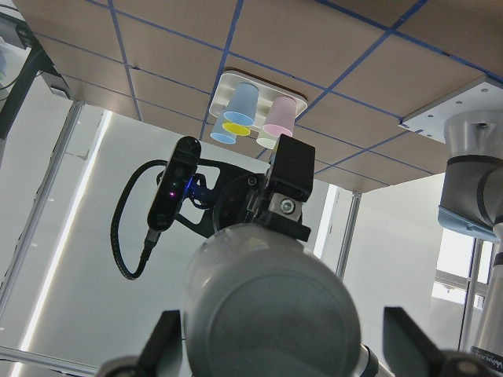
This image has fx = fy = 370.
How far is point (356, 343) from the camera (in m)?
0.125
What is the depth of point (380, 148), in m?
1.048
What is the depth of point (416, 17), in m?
0.536
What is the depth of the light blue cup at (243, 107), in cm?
89.3
